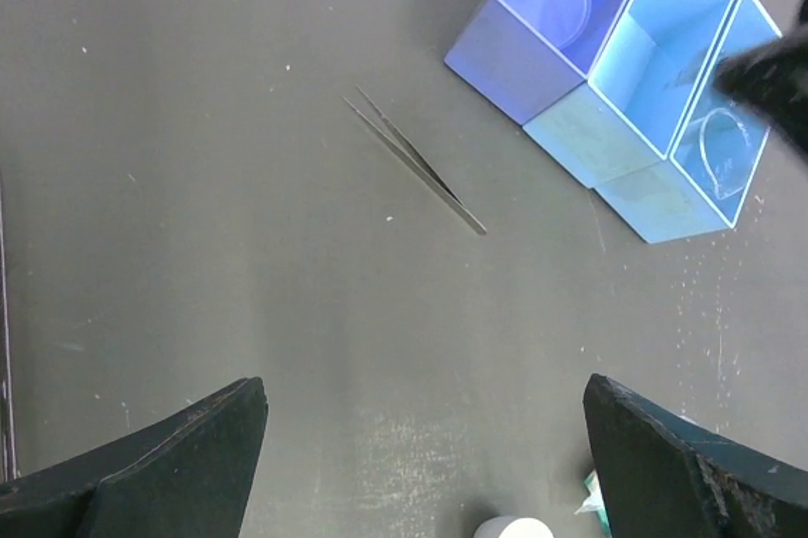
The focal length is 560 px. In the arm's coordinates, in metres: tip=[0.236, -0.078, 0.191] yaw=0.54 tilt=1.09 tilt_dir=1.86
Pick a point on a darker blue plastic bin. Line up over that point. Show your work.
Darker blue plastic bin: at (533, 41)
Where the gripper would land: (289, 403)
Error right in the image ≈ 0.117 m
Error up in the image ≈ 0.207 m
Image right, in the arm's axes = (cos(yaw), sin(yaw)) = (cos(0.54), sin(0.54)) = (0.858, 0.514)
Image up, in the arm's axes = (-sin(yaw), cos(yaw)) = (-0.514, 0.858)
Move = error right * image right + error up * image up = 0.117 * (0.858, 0.514) + 0.207 * (-0.514, 0.858) = (-0.006, 0.238) m
Goal = tip + move = (0.236, -0.078) + (-0.006, 0.238) = (0.230, 0.160) m
Length of the move = sqrt((-0.006)^2 + 0.238^2) = 0.238 m
Lined up to begin with (within 0.02 m)? 0.238 >= 0.02, so no
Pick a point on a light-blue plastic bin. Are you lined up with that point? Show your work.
Light-blue plastic bin: at (615, 127)
Where the gripper would land: (289, 403)
Error right in the image ≈ 0.182 m
Error up in the image ≈ 0.172 m
Image right, in the arm's axes = (cos(yaw), sin(yaw)) = (cos(0.54), sin(0.54)) = (0.858, 0.514)
Image up, in the arm's axes = (-sin(yaw), cos(yaw)) = (-0.514, 0.858)
Move = error right * image right + error up * image up = 0.182 * (0.858, 0.514) + 0.172 * (-0.514, 0.858) = (0.068, 0.241) m
Goal = tip + move = (0.236, -0.078) + (0.068, 0.241) = (0.304, 0.163) m
Length of the move = sqrt(0.068^2 + 0.241^2) = 0.250 m
Lined up (within 0.02 m)? 0.250 >= 0.02, so no
